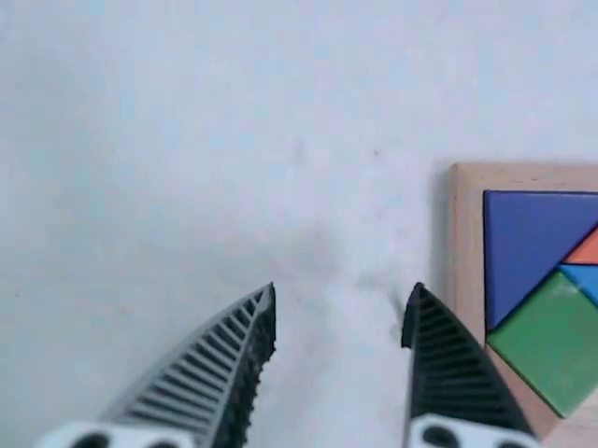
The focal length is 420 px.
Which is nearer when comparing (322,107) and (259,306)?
(259,306)

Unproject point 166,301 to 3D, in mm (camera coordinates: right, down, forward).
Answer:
(-51, 28, 163)

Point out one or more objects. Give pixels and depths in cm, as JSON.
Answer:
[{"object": "tray", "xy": [464, 243], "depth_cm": 15.5}]

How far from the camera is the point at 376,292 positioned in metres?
0.157

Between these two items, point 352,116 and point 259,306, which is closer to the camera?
point 259,306

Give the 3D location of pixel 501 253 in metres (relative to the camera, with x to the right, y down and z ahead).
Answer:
(0.073, 0.009, 0.154)

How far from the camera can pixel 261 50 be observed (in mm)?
167

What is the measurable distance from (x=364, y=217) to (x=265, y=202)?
0.126 feet

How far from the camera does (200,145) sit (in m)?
0.166

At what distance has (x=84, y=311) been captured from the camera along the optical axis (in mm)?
165

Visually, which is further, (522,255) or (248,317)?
(522,255)

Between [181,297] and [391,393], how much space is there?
0.086m

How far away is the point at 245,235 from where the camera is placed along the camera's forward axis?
0.162m

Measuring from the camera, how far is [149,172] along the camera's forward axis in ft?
0.548

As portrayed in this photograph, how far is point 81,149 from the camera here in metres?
0.170

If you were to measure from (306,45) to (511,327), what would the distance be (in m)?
0.131

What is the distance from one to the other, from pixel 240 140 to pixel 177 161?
26 millimetres

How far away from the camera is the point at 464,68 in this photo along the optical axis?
16.1cm
